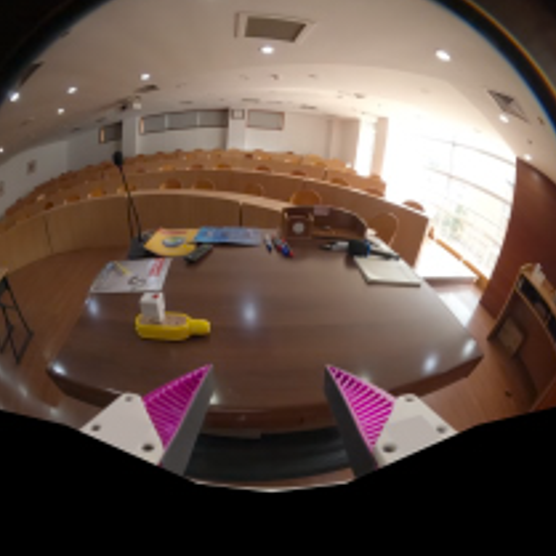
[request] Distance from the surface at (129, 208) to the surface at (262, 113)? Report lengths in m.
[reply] From the surface at (262, 113) to the surface at (129, 208) it is 5.65 m.
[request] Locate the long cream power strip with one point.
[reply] This photo doesn't show any long cream power strip.
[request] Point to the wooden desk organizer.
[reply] (328, 224)
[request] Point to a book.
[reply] (387, 270)
